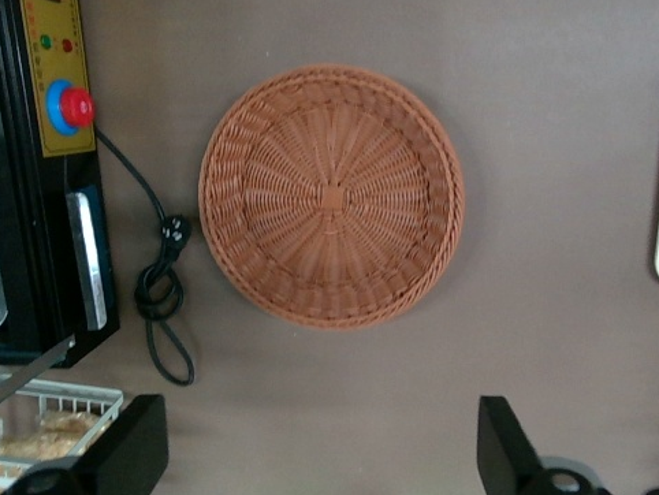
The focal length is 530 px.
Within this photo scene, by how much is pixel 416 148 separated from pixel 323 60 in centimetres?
14.5

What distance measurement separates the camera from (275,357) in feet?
2.294

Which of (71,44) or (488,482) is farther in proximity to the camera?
(71,44)

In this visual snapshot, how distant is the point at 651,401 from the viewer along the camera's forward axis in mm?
647

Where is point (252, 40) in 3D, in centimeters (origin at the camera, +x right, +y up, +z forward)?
(-8.7, 23.5, 60.0)

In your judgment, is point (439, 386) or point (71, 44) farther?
point (439, 386)

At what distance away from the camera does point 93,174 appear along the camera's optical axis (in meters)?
0.642

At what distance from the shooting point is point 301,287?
2.117ft

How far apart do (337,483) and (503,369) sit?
0.280m

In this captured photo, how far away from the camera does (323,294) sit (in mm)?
641

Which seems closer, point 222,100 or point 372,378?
point 222,100

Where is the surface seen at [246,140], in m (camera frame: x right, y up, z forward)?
(-0.093, 0.121, 0.603)

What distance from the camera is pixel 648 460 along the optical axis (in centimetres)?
66.6

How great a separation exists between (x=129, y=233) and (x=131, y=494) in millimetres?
589

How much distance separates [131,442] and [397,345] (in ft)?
1.847

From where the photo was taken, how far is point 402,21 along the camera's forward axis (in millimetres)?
573

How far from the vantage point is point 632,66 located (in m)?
0.552

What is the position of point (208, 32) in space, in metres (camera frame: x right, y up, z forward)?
(-0.137, 0.245, 0.604)

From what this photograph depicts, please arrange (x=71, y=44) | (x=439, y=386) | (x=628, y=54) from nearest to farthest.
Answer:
(x=628, y=54) < (x=71, y=44) < (x=439, y=386)

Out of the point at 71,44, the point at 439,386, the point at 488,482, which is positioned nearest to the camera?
the point at 488,482

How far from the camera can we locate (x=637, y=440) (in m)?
0.662

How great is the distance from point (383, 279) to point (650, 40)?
395 millimetres

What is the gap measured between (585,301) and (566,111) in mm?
230
